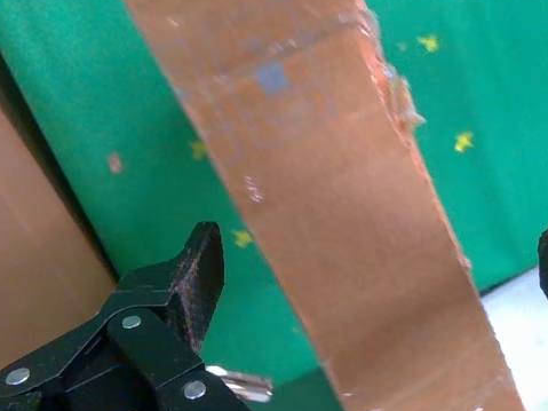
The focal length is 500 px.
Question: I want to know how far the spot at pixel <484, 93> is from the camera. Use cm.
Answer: The photo places the spot at pixel <484, 93> at a depth of 37.7 cm.

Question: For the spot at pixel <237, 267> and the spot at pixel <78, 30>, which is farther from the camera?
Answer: Of the spot at pixel <237, 267> and the spot at pixel <78, 30>, the one farther from the camera is the spot at pixel <237, 267>.

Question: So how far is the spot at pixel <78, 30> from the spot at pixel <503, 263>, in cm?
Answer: The vector from the spot at pixel <78, 30> to the spot at pixel <503, 263> has a length of 37.5 cm.

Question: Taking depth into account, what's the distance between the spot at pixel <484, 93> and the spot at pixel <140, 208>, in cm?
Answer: The segment joining the spot at pixel <484, 93> and the spot at pixel <140, 208> has a length of 27.6 cm.

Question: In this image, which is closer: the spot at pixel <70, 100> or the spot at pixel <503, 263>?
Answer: Comparing how far the spot at pixel <70, 100> and the spot at pixel <503, 263> are from the camera, the nearer is the spot at pixel <70, 100>.

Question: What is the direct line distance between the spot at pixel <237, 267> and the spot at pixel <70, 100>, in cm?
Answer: A string stretched from the spot at pixel <237, 267> to the spot at pixel <70, 100> would measure 16.2 cm.

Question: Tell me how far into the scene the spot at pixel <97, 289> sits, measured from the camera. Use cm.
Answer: Relative to the camera, the spot at pixel <97, 289> sits at a depth of 34.7 cm.

